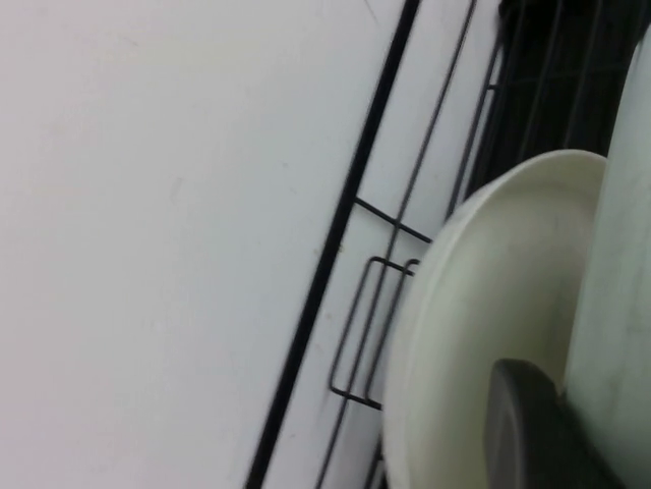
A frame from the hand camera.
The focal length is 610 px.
[request] how far away is the spot at [226, 396] from the camera in this shot
Reply in plain English.
[reply] I'd estimate 296 mm.
[request] depth of the spot at [595, 396]
Reply in plain English.
[reply] That's 94 mm.
[request] Give me the direct distance from the spot at [279, 150] to the spot at [198, 409]. Reply in plain English.
[reply] 130 mm or so.
